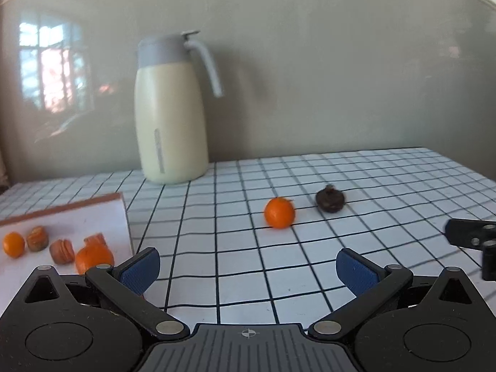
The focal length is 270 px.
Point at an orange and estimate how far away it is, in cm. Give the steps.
Location: (280, 212)
Endpoints: (263, 212), (295, 212)
Apparent size = 295 − 263 = 32 px
True size ≈ 3.9 cm
Depth = focal length × true size ÷ apparent size = 270 × 3.9 ÷ 32 = 32.9 cm
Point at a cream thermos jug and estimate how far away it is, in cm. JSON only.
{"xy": [170, 119], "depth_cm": 44.5}
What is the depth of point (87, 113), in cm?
55.2
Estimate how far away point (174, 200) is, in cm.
42.6
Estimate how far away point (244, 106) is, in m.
0.593
